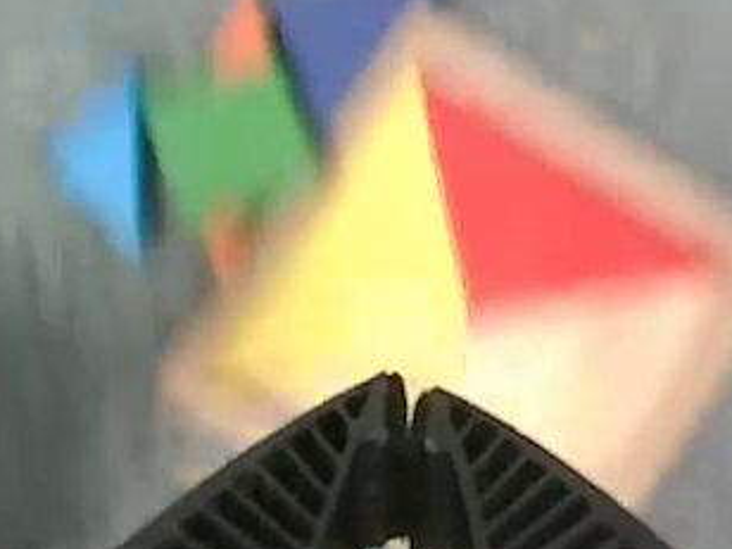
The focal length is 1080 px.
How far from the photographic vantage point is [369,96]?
287 millimetres

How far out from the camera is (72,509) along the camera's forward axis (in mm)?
298

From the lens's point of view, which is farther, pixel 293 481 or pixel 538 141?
pixel 538 141

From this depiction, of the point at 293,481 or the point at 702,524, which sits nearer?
the point at 293,481

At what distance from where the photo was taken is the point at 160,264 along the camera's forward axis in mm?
304

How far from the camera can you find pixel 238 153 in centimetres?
29.0

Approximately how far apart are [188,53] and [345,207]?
2.60 inches

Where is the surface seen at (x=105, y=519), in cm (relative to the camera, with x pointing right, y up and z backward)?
(-6.9, -6.5, -29.7)

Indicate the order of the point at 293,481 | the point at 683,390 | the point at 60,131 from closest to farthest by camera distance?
the point at 293,481 → the point at 683,390 → the point at 60,131

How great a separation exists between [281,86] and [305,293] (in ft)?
0.181

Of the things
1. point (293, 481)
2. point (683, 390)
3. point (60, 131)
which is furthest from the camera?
point (60, 131)

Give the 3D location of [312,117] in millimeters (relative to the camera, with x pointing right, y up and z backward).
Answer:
(-14, 42, -289)

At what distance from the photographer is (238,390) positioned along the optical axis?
0.955 feet

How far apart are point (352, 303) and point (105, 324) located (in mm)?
69

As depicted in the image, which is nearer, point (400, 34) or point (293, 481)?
point (293, 481)

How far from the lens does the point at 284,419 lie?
29.0 cm

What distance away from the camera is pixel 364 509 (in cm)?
11.5

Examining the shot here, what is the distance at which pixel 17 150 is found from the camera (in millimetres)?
310

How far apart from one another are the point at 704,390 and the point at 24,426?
0.591ft

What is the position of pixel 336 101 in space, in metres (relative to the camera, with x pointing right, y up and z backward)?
(-0.008, 0.047, -0.288)

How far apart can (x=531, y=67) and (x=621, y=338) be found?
0.077 m

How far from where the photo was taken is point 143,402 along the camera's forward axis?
300 millimetres

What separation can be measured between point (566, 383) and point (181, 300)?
0.353 ft
